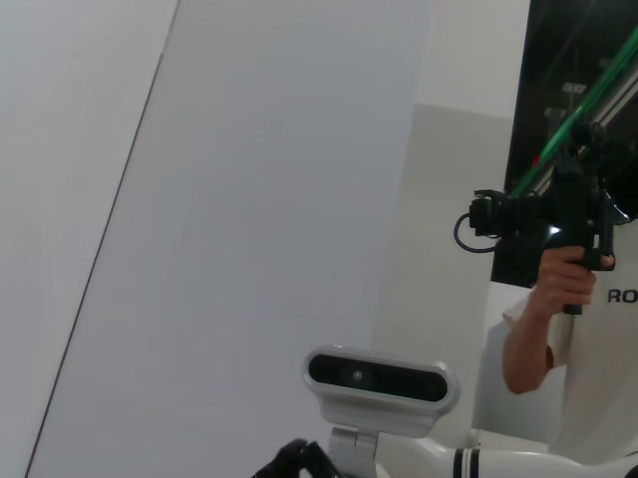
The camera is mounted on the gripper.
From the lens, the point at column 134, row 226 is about 32.3 inches away.
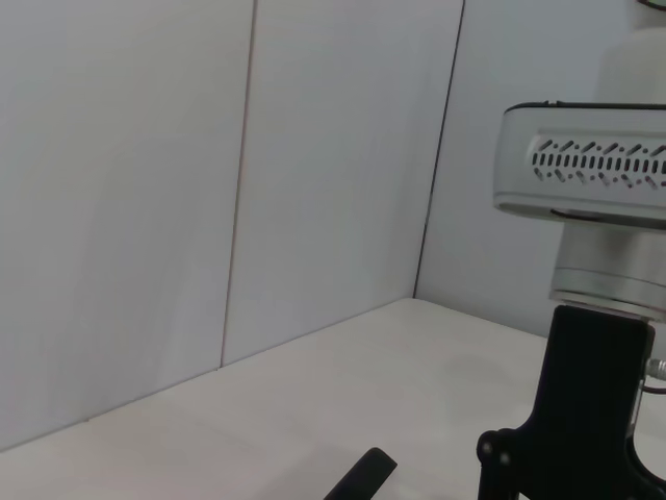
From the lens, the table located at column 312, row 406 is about 21.0 inches away.
